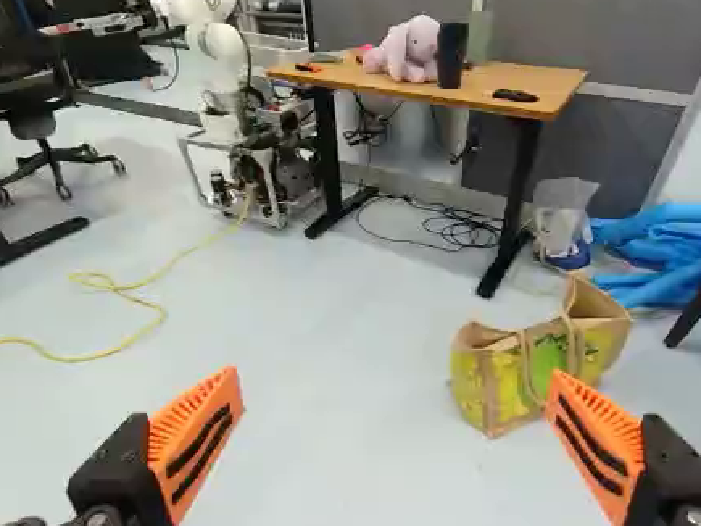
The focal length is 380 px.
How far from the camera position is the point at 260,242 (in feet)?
6.304

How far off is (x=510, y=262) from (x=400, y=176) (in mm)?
843

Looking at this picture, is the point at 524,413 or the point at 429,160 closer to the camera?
the point at 524,413

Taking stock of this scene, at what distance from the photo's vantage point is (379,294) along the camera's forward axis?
1.554 m

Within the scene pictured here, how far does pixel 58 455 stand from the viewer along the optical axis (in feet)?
3.582

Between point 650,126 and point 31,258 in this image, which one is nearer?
point 650,126

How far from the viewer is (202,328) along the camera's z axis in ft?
4.822

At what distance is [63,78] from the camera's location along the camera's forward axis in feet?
7.530

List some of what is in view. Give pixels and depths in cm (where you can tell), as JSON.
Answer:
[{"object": "table", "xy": [540, 84], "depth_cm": 126.2}, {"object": "clear plastic bag", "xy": [563, 217]}, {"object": "plush toy", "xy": [405, 49], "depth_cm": 127.3}, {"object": "black cup", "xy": [453, 55], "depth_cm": 117.7}]

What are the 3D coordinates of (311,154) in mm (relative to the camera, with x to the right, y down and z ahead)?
(-196, -566, 2119)

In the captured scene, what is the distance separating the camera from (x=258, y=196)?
1.919 metres

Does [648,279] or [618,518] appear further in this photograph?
[648,279]

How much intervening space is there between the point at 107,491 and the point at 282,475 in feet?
3.319

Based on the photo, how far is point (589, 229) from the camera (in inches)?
60.25

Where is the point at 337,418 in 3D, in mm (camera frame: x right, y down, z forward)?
(-38, 463, 1110)

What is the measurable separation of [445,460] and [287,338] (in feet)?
2.272

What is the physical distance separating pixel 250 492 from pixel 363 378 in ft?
1.477

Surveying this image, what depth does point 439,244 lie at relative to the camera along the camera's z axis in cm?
182.1
